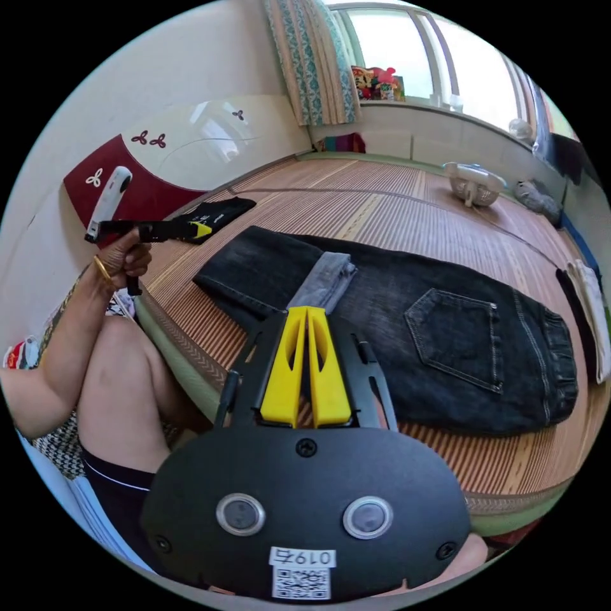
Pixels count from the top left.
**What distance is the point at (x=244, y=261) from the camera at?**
Around 478 mm.

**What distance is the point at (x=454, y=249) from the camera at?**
Around 434 mm.

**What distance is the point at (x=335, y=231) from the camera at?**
Around 551 mm.

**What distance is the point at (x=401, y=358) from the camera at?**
Around 281 mm.

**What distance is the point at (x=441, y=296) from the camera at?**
Around 329 mm.

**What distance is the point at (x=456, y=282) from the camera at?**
Around 334 mm.

